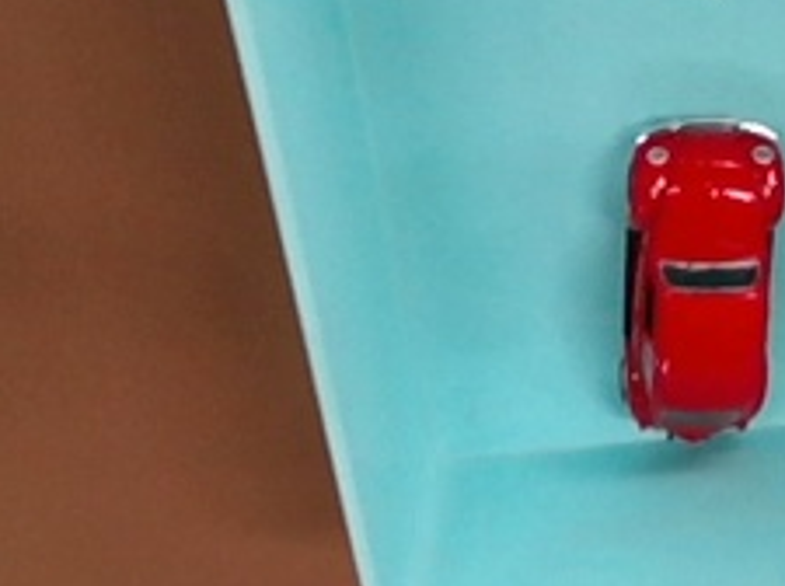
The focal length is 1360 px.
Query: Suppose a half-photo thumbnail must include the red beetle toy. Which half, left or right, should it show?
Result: Right.
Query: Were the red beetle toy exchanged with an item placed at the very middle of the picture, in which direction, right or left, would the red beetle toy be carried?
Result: Left.
